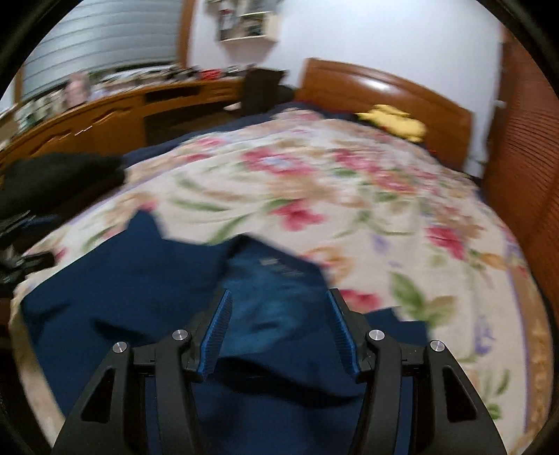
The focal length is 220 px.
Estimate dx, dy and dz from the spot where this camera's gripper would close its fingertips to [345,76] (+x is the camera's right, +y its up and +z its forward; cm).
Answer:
(51.9, 121.0, 116.9)

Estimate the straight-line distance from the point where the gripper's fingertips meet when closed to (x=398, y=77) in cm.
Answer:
179.7

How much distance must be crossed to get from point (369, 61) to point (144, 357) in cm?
191.0

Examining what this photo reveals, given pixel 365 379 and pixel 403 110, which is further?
pixel 403 110

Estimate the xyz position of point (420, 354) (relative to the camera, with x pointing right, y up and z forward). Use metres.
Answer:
(0.056, -0.048, 0.061)

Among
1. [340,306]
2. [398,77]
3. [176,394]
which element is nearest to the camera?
[176,394]

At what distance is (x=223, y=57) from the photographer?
1.550m

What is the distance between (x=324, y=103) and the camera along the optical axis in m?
1.446

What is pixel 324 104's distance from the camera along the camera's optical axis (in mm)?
1451

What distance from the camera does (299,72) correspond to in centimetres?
143.7

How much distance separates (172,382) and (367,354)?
0.068m

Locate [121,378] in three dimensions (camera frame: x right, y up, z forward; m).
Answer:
(-0.051, -0.049, 0.045)

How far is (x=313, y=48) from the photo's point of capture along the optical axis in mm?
1298

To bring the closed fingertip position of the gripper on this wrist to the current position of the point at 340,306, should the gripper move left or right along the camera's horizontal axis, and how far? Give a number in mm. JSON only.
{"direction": "right", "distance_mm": 28}

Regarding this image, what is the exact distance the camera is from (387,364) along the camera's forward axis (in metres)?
0.056

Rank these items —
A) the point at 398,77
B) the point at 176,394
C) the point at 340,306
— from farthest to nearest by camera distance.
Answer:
1. the point at 398,77
2. the point at 340,306
3. the point at 176,394

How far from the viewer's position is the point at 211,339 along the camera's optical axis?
0.246 ft

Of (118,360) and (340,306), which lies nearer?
(118,360)

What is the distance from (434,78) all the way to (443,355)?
1.897m

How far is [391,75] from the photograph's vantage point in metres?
1.157

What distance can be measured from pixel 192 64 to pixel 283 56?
0.947m

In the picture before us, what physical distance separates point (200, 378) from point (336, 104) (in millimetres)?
1752

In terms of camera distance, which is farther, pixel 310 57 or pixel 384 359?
pixel 310 57

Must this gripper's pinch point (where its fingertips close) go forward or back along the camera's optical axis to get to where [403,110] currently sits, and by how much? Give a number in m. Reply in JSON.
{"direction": "forward", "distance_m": 1.087}

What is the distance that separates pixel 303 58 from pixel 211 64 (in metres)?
0.914

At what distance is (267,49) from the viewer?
1.425 meters

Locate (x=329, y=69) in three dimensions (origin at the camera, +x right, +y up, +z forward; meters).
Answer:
(0.407, 1.254, 1.327)
